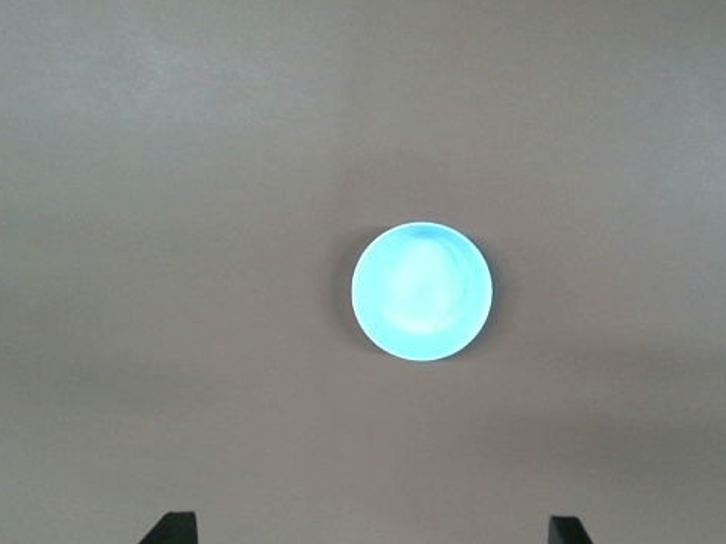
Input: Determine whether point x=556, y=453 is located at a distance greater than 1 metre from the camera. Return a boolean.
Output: false
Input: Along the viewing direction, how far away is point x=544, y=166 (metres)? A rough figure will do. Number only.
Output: 0.52
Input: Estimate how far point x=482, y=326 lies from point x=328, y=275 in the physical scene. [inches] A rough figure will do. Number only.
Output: 6
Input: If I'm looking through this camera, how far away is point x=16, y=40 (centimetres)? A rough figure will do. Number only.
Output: 55
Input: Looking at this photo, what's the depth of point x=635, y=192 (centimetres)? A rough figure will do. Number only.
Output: 51
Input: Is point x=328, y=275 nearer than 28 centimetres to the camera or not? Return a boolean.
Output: false
